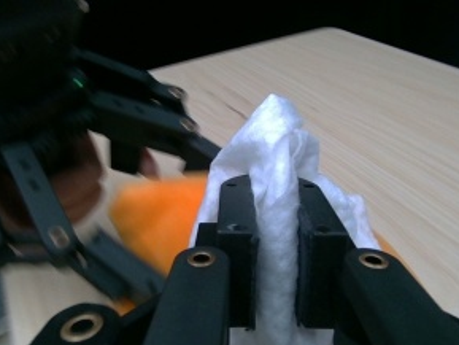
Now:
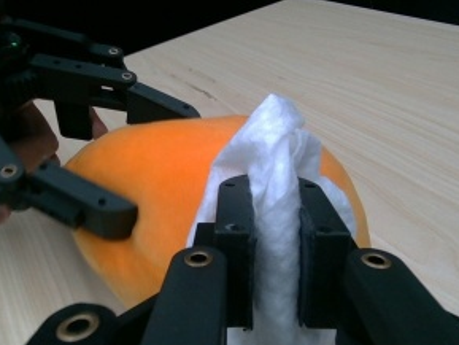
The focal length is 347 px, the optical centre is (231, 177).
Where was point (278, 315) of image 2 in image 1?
moved
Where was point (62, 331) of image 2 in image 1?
on the gripper
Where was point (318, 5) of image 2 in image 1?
[352, 40]
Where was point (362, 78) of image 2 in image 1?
[392, 119]
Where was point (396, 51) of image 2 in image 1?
[425, 96]
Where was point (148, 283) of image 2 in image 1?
hidden
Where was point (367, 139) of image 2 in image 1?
[394, 180]
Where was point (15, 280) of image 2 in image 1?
[59, 274]
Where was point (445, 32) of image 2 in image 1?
out of view
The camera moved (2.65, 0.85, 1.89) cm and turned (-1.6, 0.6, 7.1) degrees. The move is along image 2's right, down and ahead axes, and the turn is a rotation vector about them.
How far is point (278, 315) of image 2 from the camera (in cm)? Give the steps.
In image 1: it moved, so can't triangulate
Depth: about 8.1 cm
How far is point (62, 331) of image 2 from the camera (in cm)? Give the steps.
In image 1: it moves with the camera, so can't triangulate
Depth: about 5.3 cm
